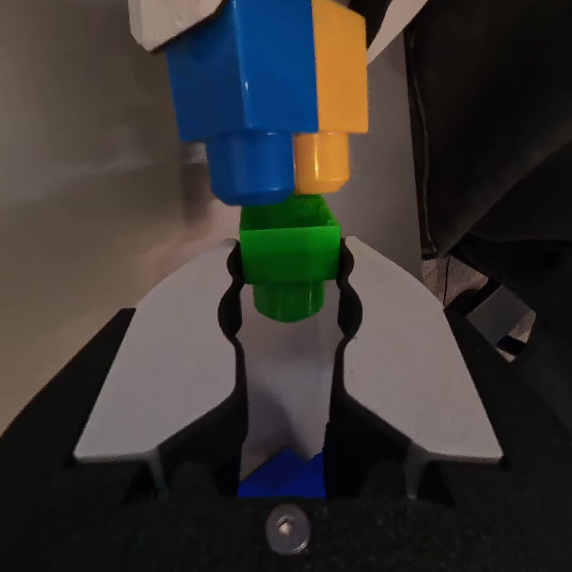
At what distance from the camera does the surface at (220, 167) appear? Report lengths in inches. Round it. 4 inches
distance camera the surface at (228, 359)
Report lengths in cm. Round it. 8 centimeters
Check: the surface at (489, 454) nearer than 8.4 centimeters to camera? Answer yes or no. yes
